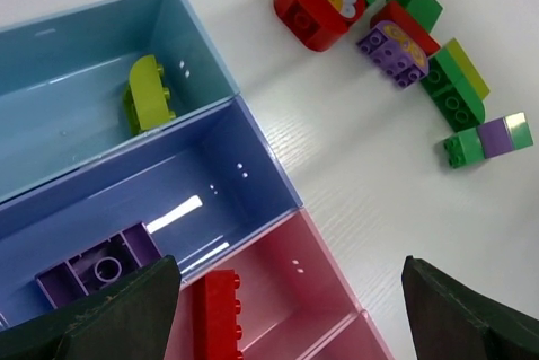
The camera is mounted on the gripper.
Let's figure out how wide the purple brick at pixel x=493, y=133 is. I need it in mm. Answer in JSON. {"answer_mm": 23}
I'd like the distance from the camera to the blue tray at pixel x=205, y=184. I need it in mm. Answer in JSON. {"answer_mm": 310}
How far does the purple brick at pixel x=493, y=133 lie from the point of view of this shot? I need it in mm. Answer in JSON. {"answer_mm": 394}
